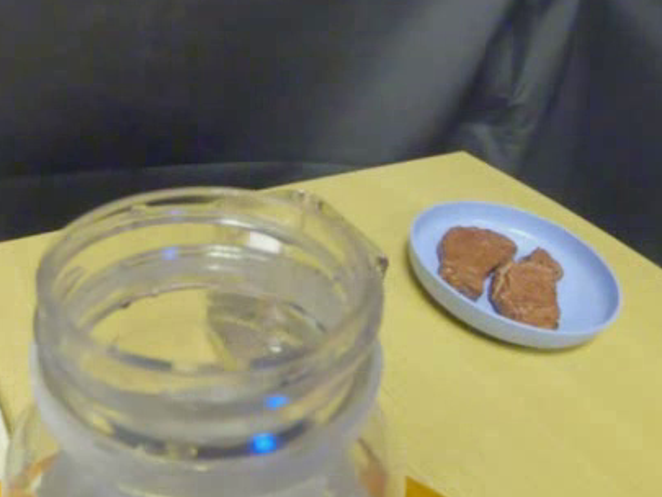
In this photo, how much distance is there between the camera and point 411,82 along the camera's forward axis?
2.355 feet

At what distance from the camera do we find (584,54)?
914 millimetres

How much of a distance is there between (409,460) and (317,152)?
0.500 metres

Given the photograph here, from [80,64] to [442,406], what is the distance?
462 millimetres

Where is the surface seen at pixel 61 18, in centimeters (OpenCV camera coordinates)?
(-24.0, -25.1, 41.1)

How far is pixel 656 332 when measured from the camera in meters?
0.427

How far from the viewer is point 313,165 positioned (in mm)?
694

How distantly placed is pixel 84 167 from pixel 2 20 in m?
0.200

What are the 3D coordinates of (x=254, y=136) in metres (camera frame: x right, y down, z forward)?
(-0.088, -0.153, 0.620)

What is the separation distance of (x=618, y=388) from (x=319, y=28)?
1.748 feet

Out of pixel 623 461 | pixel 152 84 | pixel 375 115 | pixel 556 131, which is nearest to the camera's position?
pixel 623 461

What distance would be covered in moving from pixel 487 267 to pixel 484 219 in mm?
94

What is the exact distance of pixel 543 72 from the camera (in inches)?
34.36

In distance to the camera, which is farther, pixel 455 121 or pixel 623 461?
pixel 455 121

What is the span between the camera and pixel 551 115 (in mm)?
937

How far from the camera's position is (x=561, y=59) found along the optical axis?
892mm

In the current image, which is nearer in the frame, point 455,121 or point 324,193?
point 324,193

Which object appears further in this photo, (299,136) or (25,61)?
(299,136)

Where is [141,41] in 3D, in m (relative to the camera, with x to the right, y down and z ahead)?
(-0.180, -0.240, 0.476)

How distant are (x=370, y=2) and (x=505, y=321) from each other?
48.3 centimetres

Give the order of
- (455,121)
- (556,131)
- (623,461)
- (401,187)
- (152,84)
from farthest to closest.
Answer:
1. (556,131)
2. (455,121)
3. (401,187)
4. (152,84)
5. (623,461)

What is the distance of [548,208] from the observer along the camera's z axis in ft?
2.066

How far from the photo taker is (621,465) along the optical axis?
28.5 cm
